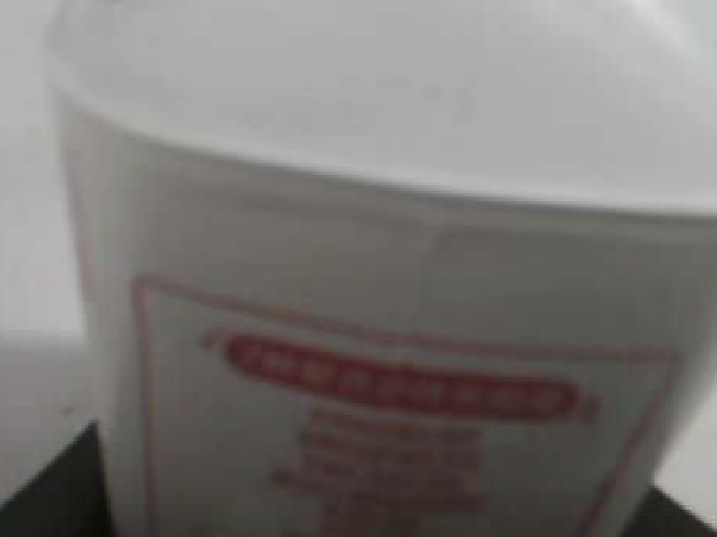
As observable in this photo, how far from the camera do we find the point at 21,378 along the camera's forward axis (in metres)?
0.14

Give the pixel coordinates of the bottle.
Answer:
(439, 176)

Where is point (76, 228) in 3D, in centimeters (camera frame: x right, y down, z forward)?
(-6.2, -0.9, 16.8)

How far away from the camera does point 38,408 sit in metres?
0.14

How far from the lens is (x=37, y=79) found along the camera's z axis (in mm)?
208

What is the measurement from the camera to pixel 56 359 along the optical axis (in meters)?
0.14

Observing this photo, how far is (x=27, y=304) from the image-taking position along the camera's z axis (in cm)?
15.3

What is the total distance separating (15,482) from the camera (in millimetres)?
127

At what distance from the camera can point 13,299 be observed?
0.502 ft

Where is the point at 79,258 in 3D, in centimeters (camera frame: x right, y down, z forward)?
(-5.9, -0.2, 16.3)

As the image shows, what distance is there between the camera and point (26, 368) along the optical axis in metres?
0.14
